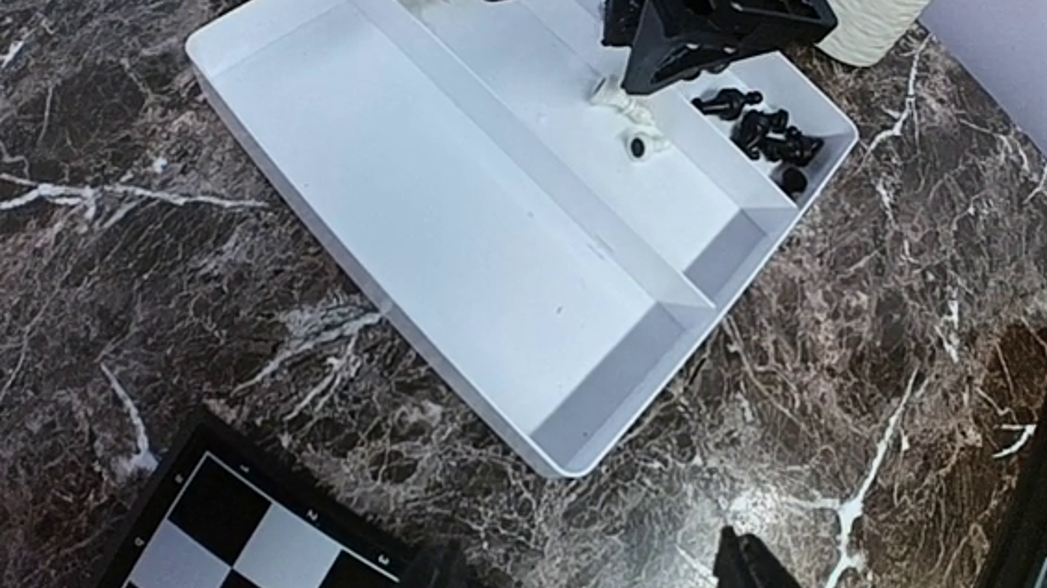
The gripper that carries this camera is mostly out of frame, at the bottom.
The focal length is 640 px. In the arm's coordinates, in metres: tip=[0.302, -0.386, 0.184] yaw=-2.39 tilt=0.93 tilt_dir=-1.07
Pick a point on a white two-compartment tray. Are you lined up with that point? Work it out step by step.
White two-compartment tray: at (554, 269)
Spot straight below the gripper: (466, 545)
Error right in the image ~ 0.036 m
Error up in the image ~ 0.125 m
Image right, in the arm's axes = (cos(yaw), sin(yaw)) = (cos(-2.39), sin(-2.39)) = (-0.731, -0.683)
Image up, in the arm's axes = (-sin(yaw), cos(yaw)) = (0.683, -0.731)
Move = error right * image right + error up * image up = 0.036 * (-0.731, -0.683) + 0.125 * (0.683, -0.731) = (0.059, -0.116) m
Goal = tip + move = (0.302, -0.386) + (0.059, -0.116) = (0.361, -0.502) m
Length of the move = sqrt(0.059**2 + (-0.116)**2) = 0.130 m
Lined up (within 0.02 m)? 0.130 >= 0.02, so no
